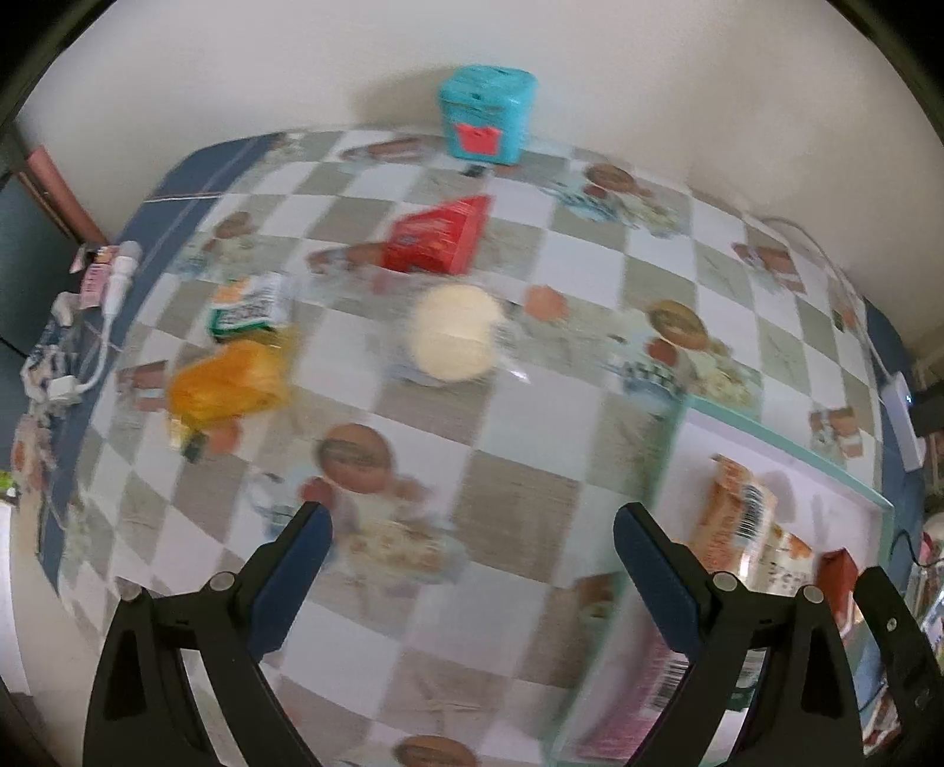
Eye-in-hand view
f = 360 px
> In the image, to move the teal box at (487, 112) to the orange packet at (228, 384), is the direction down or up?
down
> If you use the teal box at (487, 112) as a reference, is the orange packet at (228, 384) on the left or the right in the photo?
left
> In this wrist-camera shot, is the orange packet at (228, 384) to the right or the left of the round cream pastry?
left
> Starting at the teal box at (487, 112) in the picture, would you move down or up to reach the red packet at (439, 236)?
down
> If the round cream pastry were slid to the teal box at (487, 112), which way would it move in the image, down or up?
up
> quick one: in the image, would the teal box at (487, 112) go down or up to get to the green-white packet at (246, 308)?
down
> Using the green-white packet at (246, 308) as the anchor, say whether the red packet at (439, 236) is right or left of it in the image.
right
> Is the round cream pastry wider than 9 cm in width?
no
